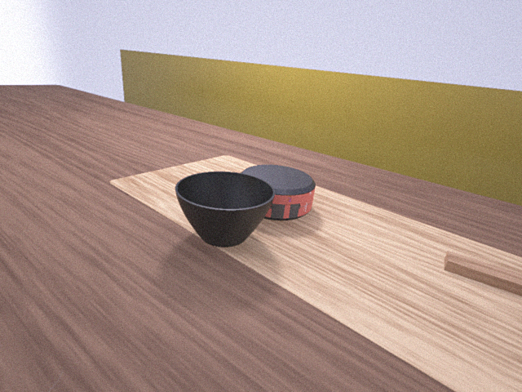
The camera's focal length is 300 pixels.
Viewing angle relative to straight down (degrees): 66°
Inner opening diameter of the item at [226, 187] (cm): 8 centimeters
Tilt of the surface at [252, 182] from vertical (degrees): 13°
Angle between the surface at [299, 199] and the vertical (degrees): 0°
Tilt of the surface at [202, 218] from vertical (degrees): 19°
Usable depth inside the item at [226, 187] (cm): 4 centimeters
